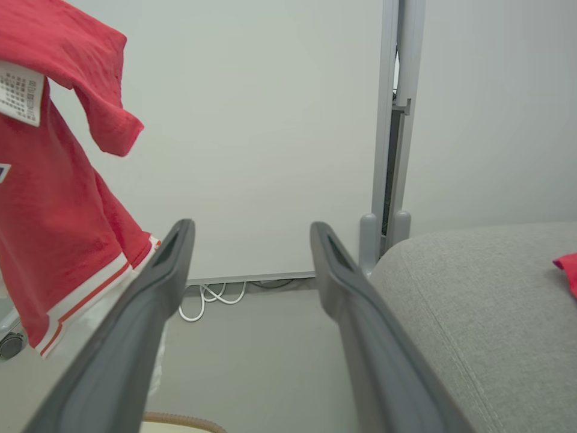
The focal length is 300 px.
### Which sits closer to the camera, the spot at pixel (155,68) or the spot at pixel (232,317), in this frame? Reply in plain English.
Should be the spot at pixel (155,68).

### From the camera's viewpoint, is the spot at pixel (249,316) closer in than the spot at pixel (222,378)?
nope

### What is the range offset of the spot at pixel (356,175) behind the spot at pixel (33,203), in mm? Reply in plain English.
It's 557 millimeters farther away.

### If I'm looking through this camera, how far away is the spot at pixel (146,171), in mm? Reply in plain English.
Maybe 659 millimeters.

